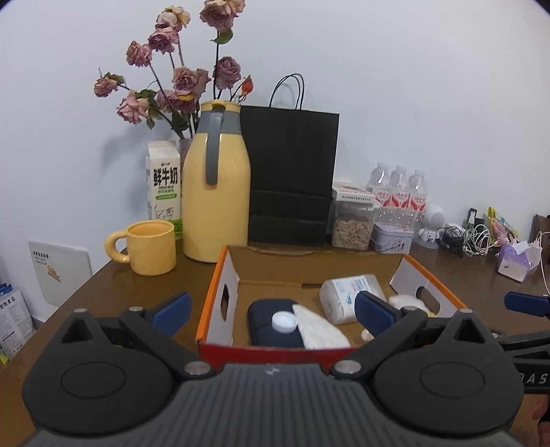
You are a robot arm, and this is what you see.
> If a depth cutoff kept only the closer of the yellow jug and the small white cap at column 284, row 322, would the yellow jug be kept?
No.
> After a quarter turn clockwise of the image, which of the yellow jug or the small white cap at column 284, row 322 lies closer to the left edge?
The small white cap.
> If you rotated this photo by 180 degrees, would the yellow jug be the higher of the two, compared with the small white cap at column 284, row 322?
No.
